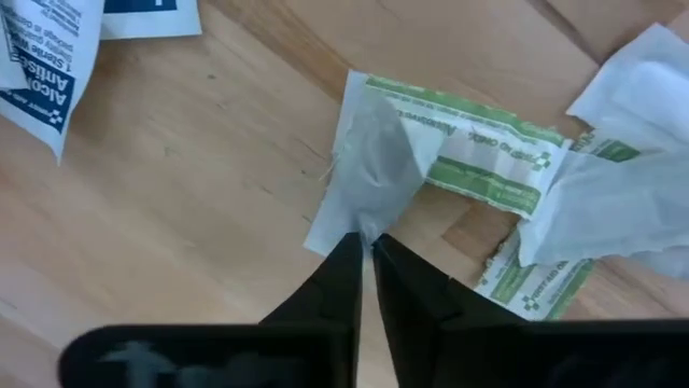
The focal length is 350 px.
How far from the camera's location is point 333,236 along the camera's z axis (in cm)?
10.6

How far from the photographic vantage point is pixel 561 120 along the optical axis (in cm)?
8.1

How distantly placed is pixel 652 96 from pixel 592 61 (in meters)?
0.014

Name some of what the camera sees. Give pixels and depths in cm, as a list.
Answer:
- overlapping packets [623,205]: 8.2 cm

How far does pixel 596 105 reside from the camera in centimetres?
7.7

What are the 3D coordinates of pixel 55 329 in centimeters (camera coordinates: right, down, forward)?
(-12.5, 6.0, 15.2)

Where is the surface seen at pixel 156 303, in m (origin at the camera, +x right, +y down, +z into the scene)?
(-0.071, 0.043, 0.134)

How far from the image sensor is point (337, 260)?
0.087 m

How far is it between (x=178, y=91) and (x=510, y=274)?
4.16 inches

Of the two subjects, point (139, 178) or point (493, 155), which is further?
point (139, 178)

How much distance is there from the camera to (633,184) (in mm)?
80

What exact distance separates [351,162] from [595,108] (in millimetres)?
57

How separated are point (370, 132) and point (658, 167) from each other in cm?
6.5

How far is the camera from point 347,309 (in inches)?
2.50

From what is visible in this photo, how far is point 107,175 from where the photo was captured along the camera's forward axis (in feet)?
0.367

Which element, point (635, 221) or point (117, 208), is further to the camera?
point (117, 208)

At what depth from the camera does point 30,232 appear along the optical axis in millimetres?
129
